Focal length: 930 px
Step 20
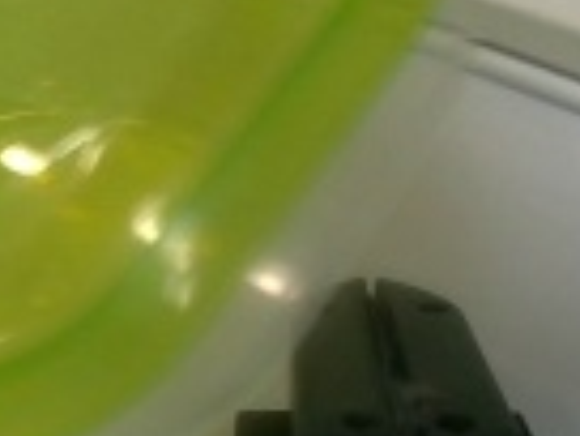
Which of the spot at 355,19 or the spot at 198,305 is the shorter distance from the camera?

the spot at 198,305

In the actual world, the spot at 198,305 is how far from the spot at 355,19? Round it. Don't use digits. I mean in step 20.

six centimetres

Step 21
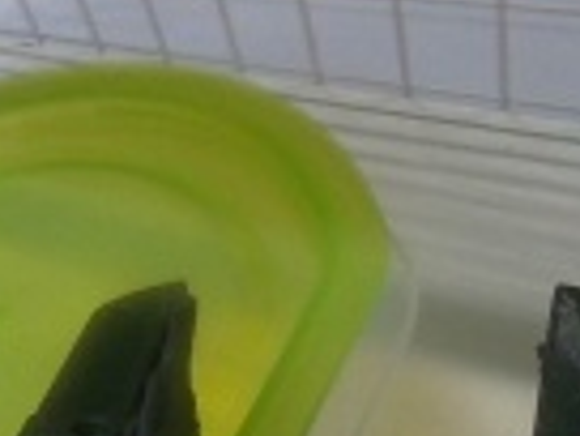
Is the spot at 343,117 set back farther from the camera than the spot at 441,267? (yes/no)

yes

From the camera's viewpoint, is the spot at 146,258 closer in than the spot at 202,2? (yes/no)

yes

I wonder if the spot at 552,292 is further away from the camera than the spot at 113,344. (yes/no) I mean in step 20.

yes

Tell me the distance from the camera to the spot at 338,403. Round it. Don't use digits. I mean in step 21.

eighteen centimetres

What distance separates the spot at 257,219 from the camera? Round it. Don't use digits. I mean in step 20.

thirteen centimetres

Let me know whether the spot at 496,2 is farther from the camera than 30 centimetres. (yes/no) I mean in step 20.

no

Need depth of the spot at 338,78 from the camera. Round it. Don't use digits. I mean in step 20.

fourteen centimetres

